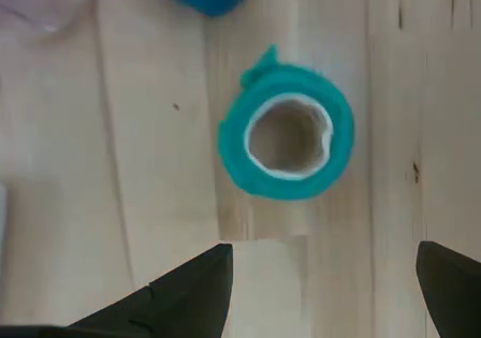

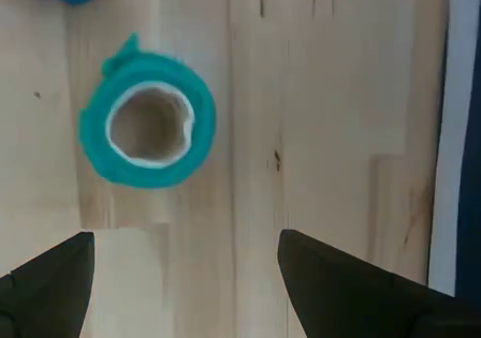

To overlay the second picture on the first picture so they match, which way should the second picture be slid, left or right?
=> Right.
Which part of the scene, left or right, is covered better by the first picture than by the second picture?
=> Left.
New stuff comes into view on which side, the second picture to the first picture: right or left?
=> Left.
